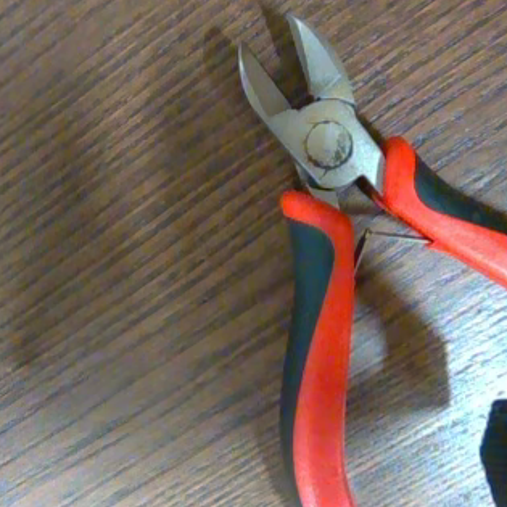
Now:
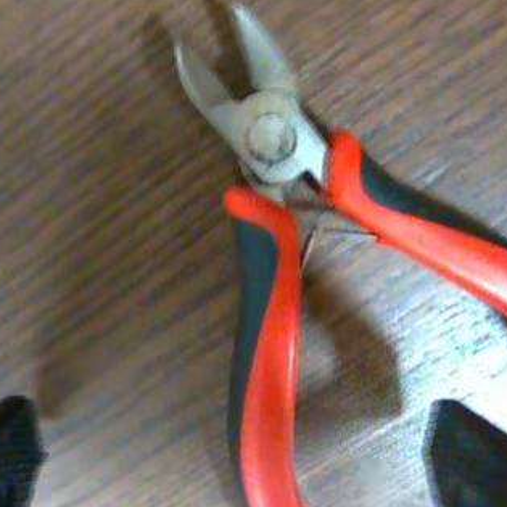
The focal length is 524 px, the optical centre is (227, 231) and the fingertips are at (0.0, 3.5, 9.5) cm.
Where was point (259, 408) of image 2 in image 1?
[312, 405]
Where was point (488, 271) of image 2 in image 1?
out of view
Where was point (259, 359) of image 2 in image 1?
[314, 357]
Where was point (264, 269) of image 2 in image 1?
[319, 270]
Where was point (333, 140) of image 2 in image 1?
[388, 148]
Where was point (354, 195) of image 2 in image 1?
[408, 200]
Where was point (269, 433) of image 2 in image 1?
[321, 430]
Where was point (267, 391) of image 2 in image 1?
[321, 388]
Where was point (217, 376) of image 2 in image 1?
[269, 372]
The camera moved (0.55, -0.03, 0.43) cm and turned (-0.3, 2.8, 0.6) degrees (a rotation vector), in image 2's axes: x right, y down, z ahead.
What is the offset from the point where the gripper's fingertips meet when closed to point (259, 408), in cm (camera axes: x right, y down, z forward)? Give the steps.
In image 1: (312, 405)
Lens distortion: small
With the camera's turn undone = (312, 405) rotated by (0.3, -2.8, -0.6) degrees = (288, 400)
Disparity in x = 288 - 259 = 29 px
Pixels from centre = 288 - 227 = 61 px
Depth = (focal length * move right - pixels from centre * move ahead) / disparity = (524 * 0.55 - 61 * 0.43) / 29 = (288.2 - 26.23) / 29 = 261.97 / 29 = 9.0 cm
Right of the camera = (x - centre x) * depth / focal length = (259 - 227) * 9.0 / 524 = 0.5 cm
Down from the camera = (y - centre y) * depth / focal length = (408 - 231) * 9.0 / 524 = 3.0 cm
Offset = (right, down, depth) - fingertips = (0.5, 3.0, 9.0) - (0.0, 3.5, 9.5) = (0.5, -0.5, -0.5) cm
Is that point where the fingertips would close? yes
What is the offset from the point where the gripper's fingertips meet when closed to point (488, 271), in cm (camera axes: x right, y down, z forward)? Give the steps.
In image 1: out of view, so can't triangulate
Depth by eye ≈ 8.9 cm
Right of the camera = (x - centre x) * depth / focal length = (488 - 227) * 8.9 / 524 = 4.4 cm
Down from the camera = (y - centre y) * depth / focal length = (271 - 231) * 8.9 / 524 = 0.7 cm
Offset = (right, down, depth) - fingertips = (4.4, 0.7, 8.9) - (0.0, 3.5, 9.5) = (4.4, -2.8, -0.6) cm
Is that point where the fingertips would close? no
